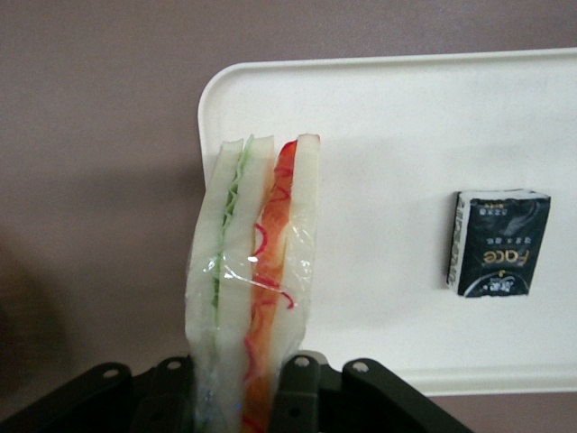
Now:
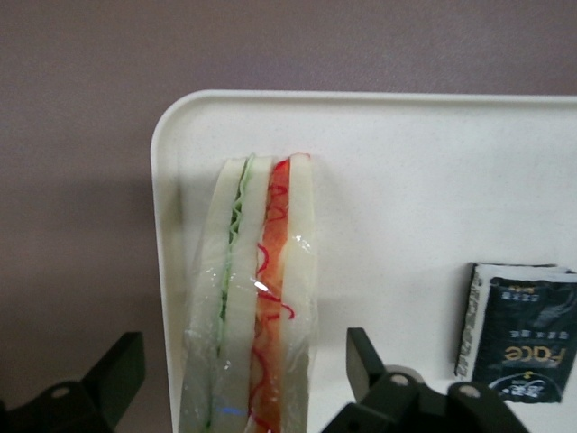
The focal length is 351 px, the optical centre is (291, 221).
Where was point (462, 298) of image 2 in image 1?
[451, 220]
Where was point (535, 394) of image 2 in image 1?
[508, 289]
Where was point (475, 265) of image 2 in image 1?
[459, 193]
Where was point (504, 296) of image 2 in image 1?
[481, 212]
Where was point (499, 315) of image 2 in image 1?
[477, 227]
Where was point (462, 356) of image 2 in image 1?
[452, 266]
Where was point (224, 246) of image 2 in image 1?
moved
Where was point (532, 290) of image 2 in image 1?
[502, 205]
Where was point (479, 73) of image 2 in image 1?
[456, 36]
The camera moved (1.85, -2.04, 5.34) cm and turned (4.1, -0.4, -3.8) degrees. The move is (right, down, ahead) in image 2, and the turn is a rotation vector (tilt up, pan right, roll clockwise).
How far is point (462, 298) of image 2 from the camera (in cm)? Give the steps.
In image 1: (451, 220)
Lens distortion: small
With the camera's turn undone = (451, 220) rotated by (-4.1, 0.4, 3.8) degrees = (453, 256)
Parallax in y = 256 - 298 = -42 px
Pixels from centre = 256 - 221 = 35 px
Depth = (focal length × move down - pixels from centre × move ahead) / parallax = (351 × (-2.04) - 35 × 5.34) / (-42) = (-716.04 - 186.9) / (-42) = -902.94 / (-42) = 21.5 cm
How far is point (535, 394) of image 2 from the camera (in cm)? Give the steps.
In image 1: (508, 289)
Lens distortion: small
With the camera's turn undone = (508, 289) rotated by (-4.1, 0.4, 3.8) degrees = (509, 331)
Parallax in y = 331 - 394 = -63 px
Pixels from centre = 331 - 221 = 110 px
Depth = (focal length × move down - pixels from centre × move ahead) / parallax = (351 × (-2.04) - 110 × 5.34) / (-63) = (-716.04 - 587.4) / (-63) = -1303.44 / (-63) = 20.7 cm
